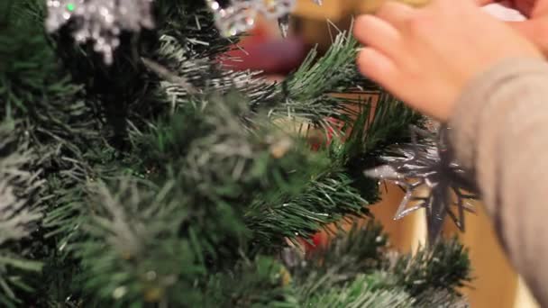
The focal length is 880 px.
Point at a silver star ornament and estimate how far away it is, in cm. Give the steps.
Pixel: (429, 178)
Edges: (404, 144), (462, 231)
Apparent size = √((462 − 404)² + (231 − 144)²) = 105 px
Physical size ≈ 9.0 cm
Distance = focal length × physical size / apparent size = 880 × 9.0 / 105 = 75.4 cm
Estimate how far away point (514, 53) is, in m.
0.617
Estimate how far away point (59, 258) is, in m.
0.719
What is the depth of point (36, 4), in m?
0.668
